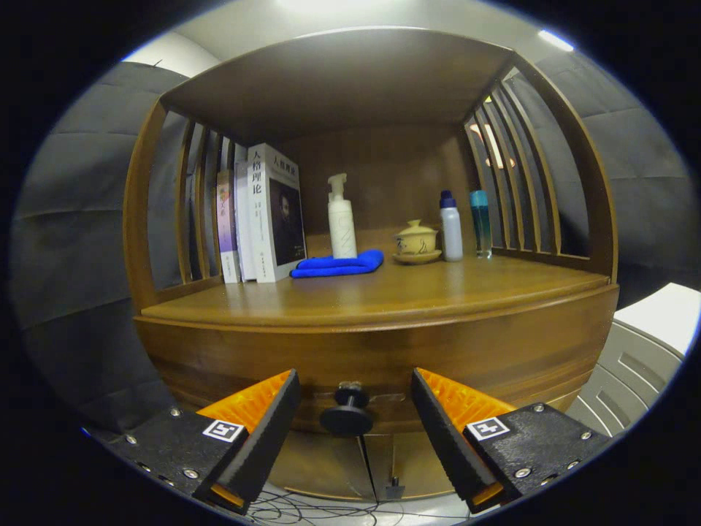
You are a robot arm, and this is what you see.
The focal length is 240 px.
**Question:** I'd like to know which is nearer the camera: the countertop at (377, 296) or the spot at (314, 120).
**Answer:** the countertop at (377, 296)

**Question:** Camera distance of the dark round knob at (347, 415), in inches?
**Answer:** 4.8in

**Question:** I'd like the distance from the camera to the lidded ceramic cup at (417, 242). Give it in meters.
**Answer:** 0.374m

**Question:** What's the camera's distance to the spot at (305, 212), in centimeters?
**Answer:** 51.1cm

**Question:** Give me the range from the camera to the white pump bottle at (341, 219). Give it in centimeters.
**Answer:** 40.4cm

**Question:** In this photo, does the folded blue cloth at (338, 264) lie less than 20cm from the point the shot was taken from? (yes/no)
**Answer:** no

